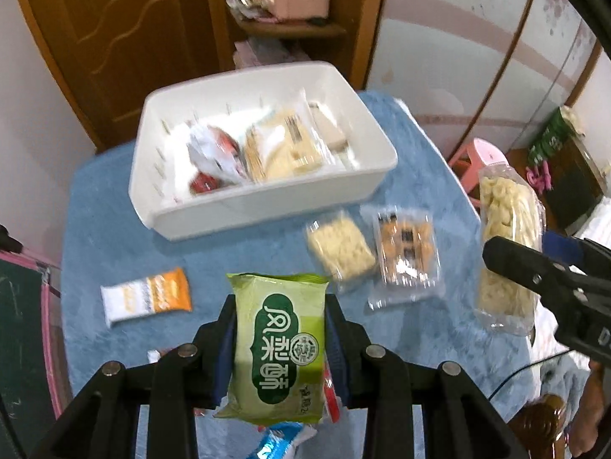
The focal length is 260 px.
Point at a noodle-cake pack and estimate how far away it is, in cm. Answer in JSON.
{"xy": [340, 250], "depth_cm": 28.7}
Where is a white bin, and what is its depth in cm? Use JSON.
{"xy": [161, 144], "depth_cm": 37.9}
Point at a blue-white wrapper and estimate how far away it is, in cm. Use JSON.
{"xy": [275, 451], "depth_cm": 19.7}
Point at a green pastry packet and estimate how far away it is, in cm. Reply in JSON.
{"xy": [279, 344], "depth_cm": 9.5}
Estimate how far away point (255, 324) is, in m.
0.097
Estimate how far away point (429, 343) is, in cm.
26.1
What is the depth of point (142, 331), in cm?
27.6
